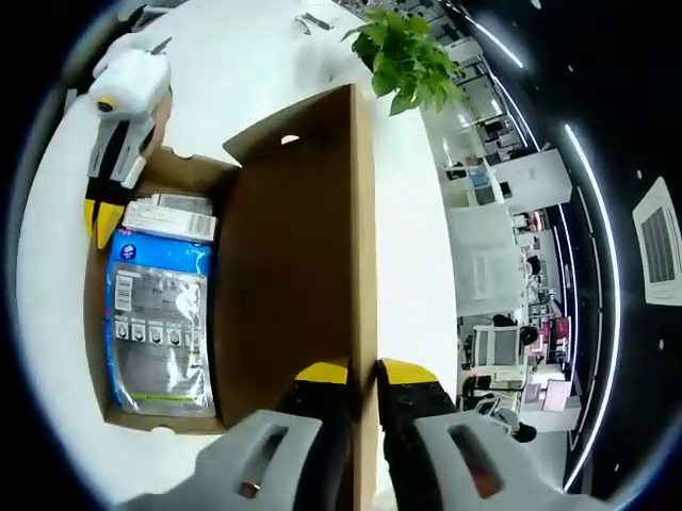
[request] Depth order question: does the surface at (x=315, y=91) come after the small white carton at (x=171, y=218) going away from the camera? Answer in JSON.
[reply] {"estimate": true}
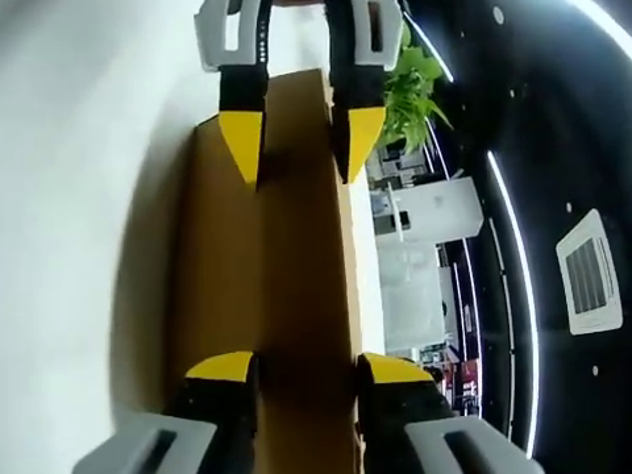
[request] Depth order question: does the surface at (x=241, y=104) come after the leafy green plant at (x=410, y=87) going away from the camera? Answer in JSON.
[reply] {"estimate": false}
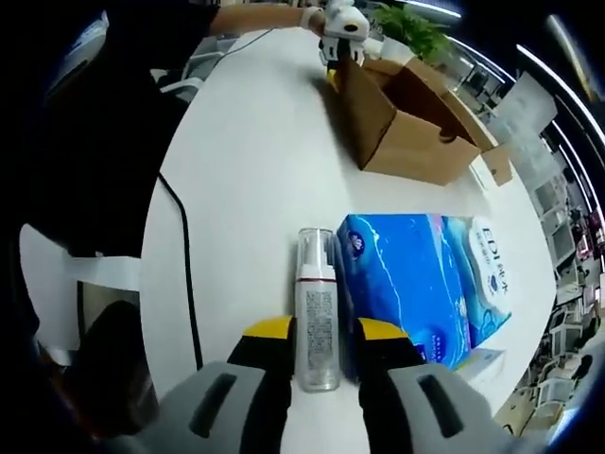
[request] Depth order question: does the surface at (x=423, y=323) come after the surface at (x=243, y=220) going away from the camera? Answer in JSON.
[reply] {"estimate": false}
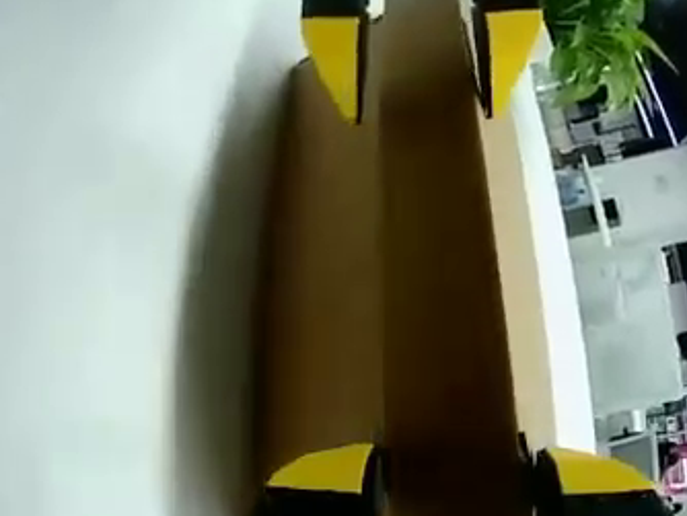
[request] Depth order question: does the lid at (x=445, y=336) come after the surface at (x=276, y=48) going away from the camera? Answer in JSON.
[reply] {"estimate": false}
